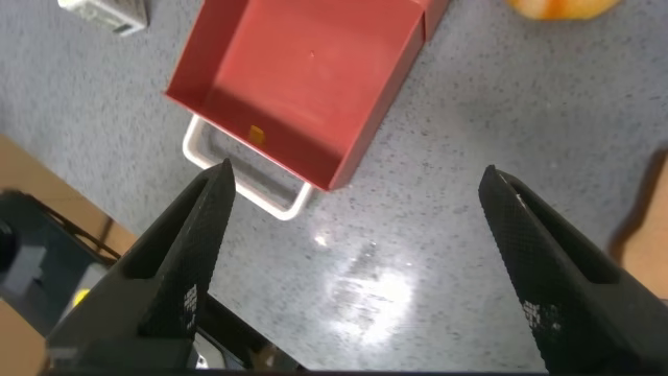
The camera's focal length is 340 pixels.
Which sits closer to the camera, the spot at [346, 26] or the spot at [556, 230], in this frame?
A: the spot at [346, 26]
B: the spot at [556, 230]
B
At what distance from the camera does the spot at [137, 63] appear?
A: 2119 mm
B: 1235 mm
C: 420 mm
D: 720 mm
C
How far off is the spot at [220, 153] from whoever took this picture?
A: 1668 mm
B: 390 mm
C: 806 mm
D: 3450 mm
B
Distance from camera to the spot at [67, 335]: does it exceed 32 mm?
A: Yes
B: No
A
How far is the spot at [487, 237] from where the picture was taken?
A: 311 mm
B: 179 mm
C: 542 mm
A
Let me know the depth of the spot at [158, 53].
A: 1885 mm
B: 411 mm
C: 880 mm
B
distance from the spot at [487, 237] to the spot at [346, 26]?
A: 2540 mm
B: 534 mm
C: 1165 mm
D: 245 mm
D
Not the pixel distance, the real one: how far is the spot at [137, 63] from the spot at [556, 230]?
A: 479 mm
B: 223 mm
A
